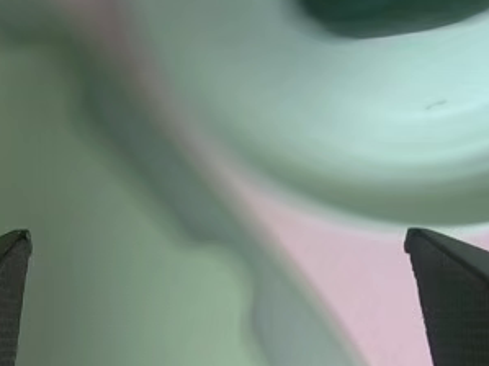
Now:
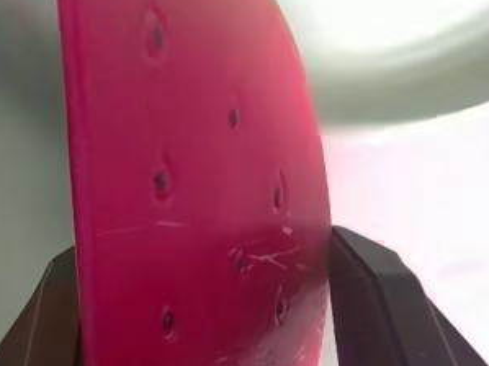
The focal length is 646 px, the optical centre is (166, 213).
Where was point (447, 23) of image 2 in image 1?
[467, 158]
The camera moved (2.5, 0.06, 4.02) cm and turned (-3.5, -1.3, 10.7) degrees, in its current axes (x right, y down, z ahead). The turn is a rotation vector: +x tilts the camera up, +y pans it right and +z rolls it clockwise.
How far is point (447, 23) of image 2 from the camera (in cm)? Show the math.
Same point in image 1: (467, 158)
Lens distortion: small
Without the rotation = (467, 158) rotated by (3.5, 1.3, -10.7) degrees = (468, 60)
Disparity in y = 60 - 23 = 37 px
Pixels from centre = 60 - 213 = -153 px
Depth = (focal length · move down - pixels from centre · move ahead) / disparity = (646 · 0.06 - (-153) · 4.02) / 37 = (38.76 - (-615.06)) / 37 = 653.82 / 37 = 17.7 cm
